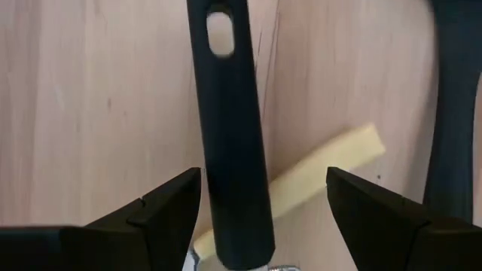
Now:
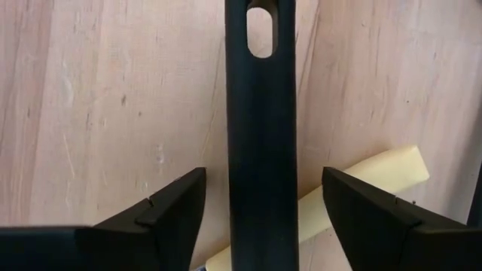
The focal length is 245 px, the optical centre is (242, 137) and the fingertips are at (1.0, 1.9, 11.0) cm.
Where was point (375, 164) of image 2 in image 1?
[337, 144]
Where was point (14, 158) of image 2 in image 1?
[13, 162]
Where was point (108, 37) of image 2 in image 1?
[91, 49]
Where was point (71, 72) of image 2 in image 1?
[60, 83]
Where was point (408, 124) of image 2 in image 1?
[366, 107]
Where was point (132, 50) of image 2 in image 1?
[113, 58]
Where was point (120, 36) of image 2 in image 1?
[102, 46]
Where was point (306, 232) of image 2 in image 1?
[281, 208]
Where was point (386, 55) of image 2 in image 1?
[342, 46]
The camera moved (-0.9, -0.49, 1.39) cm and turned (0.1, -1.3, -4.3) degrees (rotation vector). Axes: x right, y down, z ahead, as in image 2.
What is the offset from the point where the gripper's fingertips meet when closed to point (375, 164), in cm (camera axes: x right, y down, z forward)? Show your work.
In image 1: (337, 144)
Lens distortion: small
Without the rotation = (337, 144) rotated by (-0.1, 1.3, 4.3) degrees = (343, 152)
Shift in x = 343 − 375 = -32 px
Pixels from centre = 343 − 242 = 101 px
Depth = (focal length × move right − pixels from centre × move ahead) / shift = (245 × (-0.9) − 101 × 1.39) / (-32) = (-220.5 − 140.39) / (-32) = -360.89 / (-32) = 11.3 cm
Right of the camera = (x − centre x) × depth / focal length = (375 − 242) × 11.3 / 245 = 6.1 cm
Down from the camera = (y − centre y) × depth / focal length = (164 − 137) × 11.3 / 245 = 1.2 cm
From the fingertips = (right, down, depth) − fingertips = (6.1, 1.2, 11.3) − (1.0, 1.9, 11.0) = (5.1, -0.7, 0.3) cm
Between the fingers? no
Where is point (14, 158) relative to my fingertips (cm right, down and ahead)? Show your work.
In image 1: (13, 162)
Lens distortion: small
Without the rotation = (13, 162) rotated by (-0.1, 1.3, 4.3) degrees = (22, 145)
Shift in y = 145 − 158 = -13 px
Pixels from centre = 145 − 137 = 8 px
Depth = (focal length × move down − pixels from centre × move ahead) / shift = (245 × (-0.49) − 8 × 1.39) / (-13) = (-120.05 − 11.12) / (-13) = -131.17 / (-13) = 10.1 cm
Right of the camera ≈ -9.6 cm
Down from the camera ≈ 0.9 cm
From the fingertips = (right, down, depth) − fingertips = (-9.6, 0.9, 10.1) − (1.0, 1.9, 11.0) = (-10.6, -1.0, -0.9) cm
Between the fingers? no
